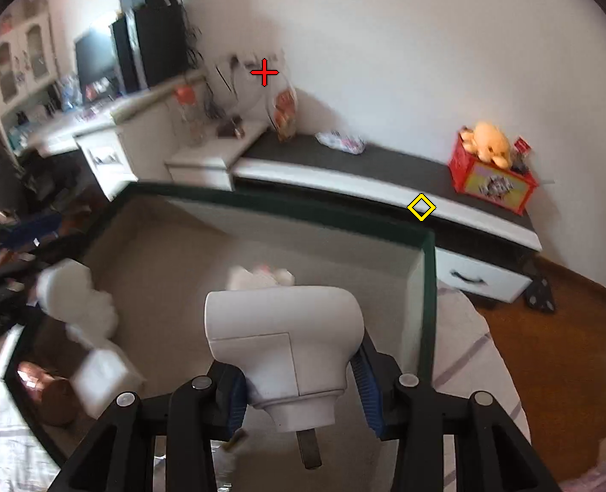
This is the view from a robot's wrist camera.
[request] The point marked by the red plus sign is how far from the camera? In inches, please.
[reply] Estimated at 36.0 inches.
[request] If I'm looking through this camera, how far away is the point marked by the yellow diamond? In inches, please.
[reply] About 30.2 inches.
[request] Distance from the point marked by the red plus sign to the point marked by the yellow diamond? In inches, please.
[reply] I'd say 32.0 inches.
